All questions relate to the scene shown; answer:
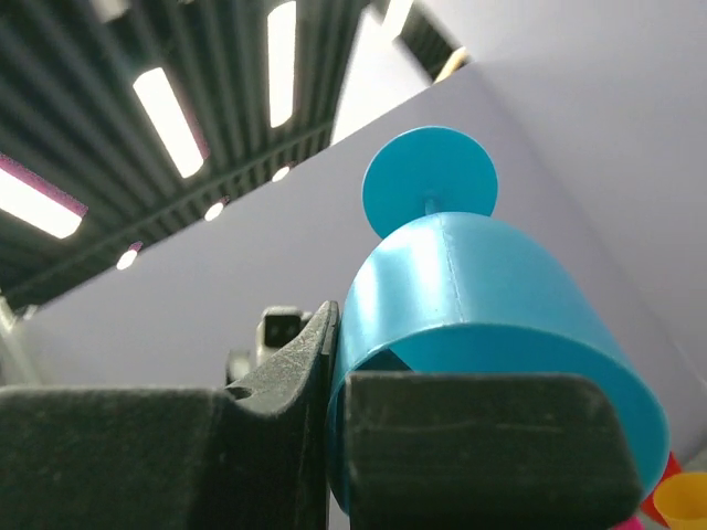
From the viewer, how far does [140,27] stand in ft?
7.38

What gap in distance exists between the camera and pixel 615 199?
0.78 meters

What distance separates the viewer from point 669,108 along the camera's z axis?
0.61m

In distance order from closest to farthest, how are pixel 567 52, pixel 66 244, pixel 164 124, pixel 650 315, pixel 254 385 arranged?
pixel 254 385, pixel 567 52, pixel 650 315, pixel 164 124, pixel 66 244

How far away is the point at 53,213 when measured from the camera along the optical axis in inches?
117.92

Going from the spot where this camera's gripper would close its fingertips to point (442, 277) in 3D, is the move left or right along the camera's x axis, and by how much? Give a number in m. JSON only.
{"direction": "right", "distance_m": 0.021}

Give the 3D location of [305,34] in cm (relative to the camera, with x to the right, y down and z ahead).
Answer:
(-38.1, -153.7, 292.0)

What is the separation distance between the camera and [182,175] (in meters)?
3.49

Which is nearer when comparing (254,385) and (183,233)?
(254,385)

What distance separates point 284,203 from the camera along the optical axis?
836mm

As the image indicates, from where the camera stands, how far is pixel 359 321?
0.10m

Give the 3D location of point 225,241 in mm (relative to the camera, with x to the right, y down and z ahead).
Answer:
(-254, -39, 811)

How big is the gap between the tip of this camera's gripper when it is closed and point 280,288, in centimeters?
67.5

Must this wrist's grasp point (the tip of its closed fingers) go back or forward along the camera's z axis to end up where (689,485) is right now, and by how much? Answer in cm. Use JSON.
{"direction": "forward", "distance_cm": 39.5}

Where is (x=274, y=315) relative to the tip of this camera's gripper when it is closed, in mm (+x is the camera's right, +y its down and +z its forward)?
(-90, 40, 315)

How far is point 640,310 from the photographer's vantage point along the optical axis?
2.903 ft

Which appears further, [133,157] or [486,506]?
[133,157]

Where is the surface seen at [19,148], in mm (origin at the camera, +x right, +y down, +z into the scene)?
(-1964, -651, 2463)

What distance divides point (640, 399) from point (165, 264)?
0.81m

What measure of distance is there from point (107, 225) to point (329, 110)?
6.906 feet

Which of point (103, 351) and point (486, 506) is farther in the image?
point (103, 351)

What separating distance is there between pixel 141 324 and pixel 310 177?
1.349 feet

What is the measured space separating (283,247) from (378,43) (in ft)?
3.90

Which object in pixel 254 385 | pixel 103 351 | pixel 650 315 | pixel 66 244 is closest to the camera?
pixel 254 385

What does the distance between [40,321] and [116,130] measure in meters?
2.40

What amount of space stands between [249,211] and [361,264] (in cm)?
23.7

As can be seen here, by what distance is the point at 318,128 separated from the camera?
403.8 centimetres
